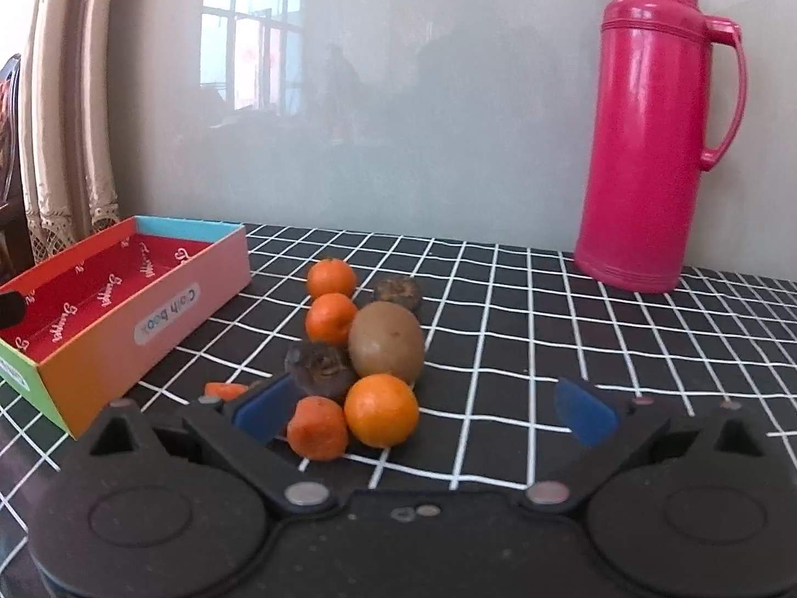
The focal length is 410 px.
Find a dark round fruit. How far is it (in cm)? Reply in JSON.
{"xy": [394, 289], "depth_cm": 33.0}
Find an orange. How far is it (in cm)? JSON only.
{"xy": [382, 413], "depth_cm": 19.5}
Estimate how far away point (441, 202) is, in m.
0.53
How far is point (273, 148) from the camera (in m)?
0.54
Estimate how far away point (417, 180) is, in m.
0.52
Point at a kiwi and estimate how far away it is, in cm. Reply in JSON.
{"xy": [385, 341], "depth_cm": 23.7}
